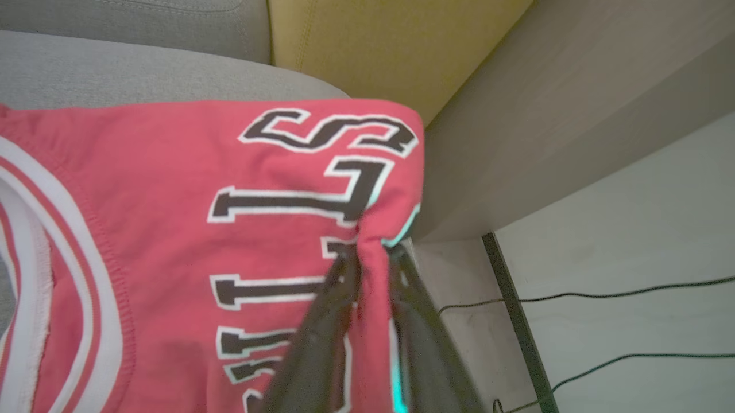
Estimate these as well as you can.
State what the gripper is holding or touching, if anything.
a red jersey

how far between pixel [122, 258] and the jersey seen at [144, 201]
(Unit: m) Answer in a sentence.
The distance is about 0.03 meters.

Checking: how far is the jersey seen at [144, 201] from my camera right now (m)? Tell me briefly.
0.13 meters from the camera.

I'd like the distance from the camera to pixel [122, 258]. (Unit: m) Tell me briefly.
Approximately 0.13 meters.

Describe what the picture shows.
A dark gripper pinches a fold of a red jersey with black, white-outlined letters, draped over a grey padded surface beside something yellow, with dark cables on a pale surface to the right.

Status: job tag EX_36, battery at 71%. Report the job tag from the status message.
EX_36

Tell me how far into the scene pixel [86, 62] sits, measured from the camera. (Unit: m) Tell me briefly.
About 0.23 meters.

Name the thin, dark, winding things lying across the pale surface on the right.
cables

